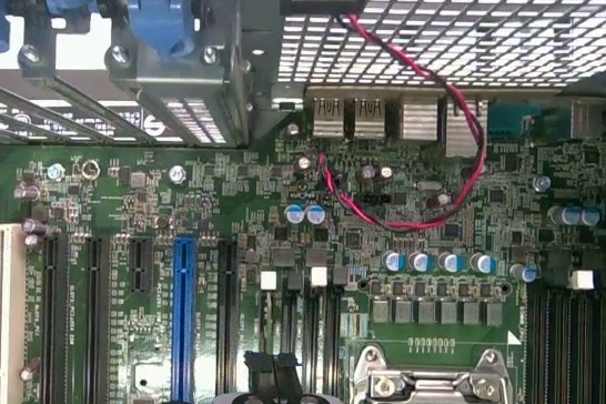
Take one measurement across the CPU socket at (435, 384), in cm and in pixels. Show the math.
Actual size ≈ 7.3 cm
Edges: (357, 366), (512, 403)
Size in pixels = √((512 − 357)² + (403 − 366)²) = 159 px
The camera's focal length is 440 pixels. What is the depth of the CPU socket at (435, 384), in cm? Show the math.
Distance = focal length × actual size / size in pixels = 440 × 7.3 / 159 = 20.2 cm
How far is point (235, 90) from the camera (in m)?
0.116
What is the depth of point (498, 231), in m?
0.203
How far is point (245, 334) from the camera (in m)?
0.205
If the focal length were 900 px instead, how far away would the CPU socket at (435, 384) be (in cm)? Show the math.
Distance = focal length × actual size / size in pixels = 900 × 7.3 / 159 = 41.3 cm
